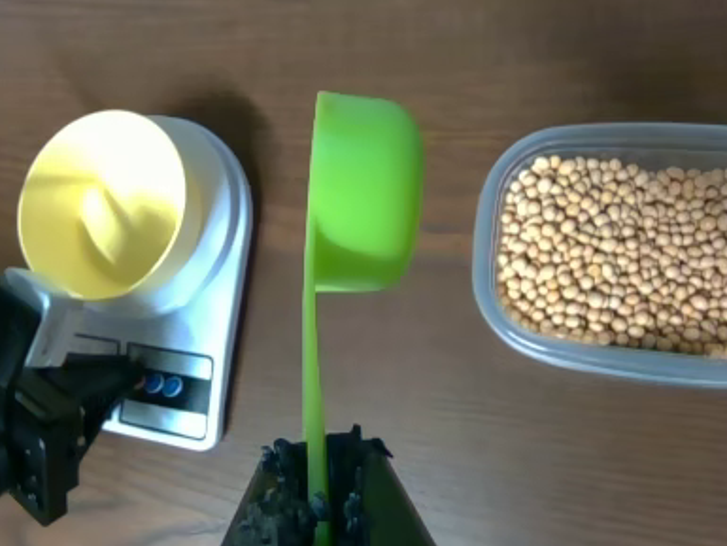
The extra depth of the bowl at 101,199 over the beans at 650,254 is 7.9 centimeters.
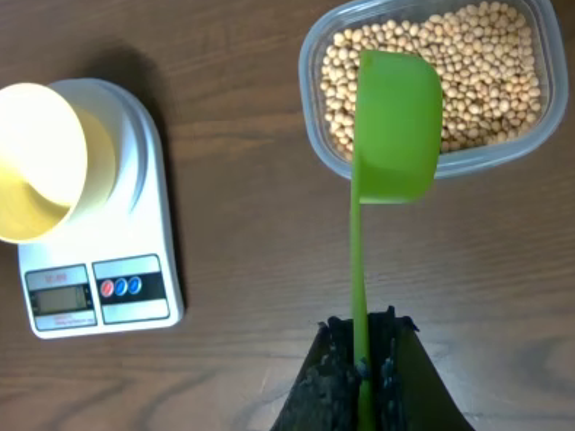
The extra depth of the empty yellow bowl at 21,160 over pixel 495,51 is 13.3 centimeters.
